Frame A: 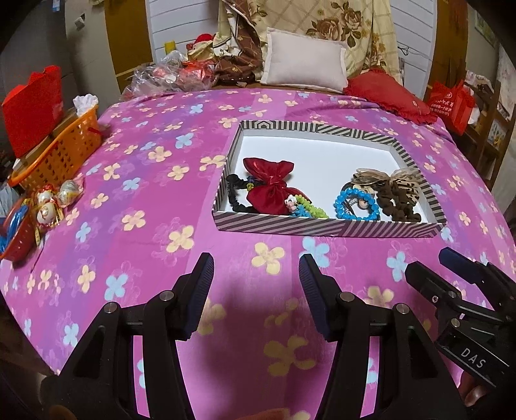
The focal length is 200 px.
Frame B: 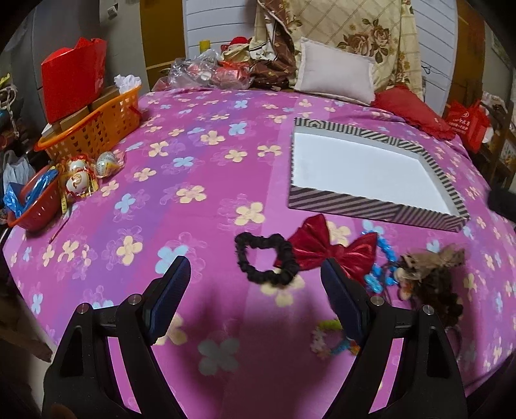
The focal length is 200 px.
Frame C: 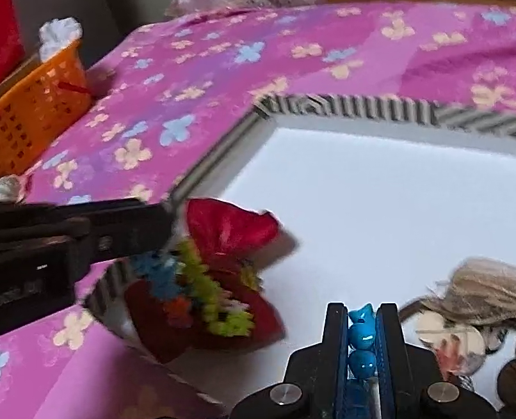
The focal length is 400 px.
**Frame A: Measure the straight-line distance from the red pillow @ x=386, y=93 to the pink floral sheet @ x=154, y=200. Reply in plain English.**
Roughly 0.860 m in a straight line.

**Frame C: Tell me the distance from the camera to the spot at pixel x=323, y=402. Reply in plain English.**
0.078 m, roughly.

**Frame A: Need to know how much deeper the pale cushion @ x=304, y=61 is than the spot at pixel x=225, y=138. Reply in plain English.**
0.327 m more distance.

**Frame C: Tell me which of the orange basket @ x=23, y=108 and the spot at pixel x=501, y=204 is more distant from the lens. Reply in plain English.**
I think the orange basket @ x=23, y=108.

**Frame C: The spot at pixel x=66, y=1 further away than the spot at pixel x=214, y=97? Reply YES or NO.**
YES

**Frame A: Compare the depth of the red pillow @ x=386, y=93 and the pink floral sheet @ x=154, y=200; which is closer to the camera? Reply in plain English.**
The pink floral sheet is closest.

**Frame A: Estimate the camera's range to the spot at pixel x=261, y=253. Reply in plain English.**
Estimated at 0.219 m.

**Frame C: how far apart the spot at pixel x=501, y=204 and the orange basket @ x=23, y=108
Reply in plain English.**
0.636 m or so.

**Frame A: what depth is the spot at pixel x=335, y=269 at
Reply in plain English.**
It's roughly 0.202 m from the lens.

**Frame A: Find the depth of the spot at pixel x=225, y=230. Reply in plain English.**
It's roughly 0.239 m from the lens.

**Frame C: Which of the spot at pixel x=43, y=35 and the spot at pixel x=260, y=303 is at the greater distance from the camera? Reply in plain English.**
The spot at pixel x=43, y=35 is the more distant one.

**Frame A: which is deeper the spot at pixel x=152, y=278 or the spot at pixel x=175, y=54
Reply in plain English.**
the spot at pixel x=175, y=54

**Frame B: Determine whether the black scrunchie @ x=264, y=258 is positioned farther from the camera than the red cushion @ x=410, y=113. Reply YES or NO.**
NO

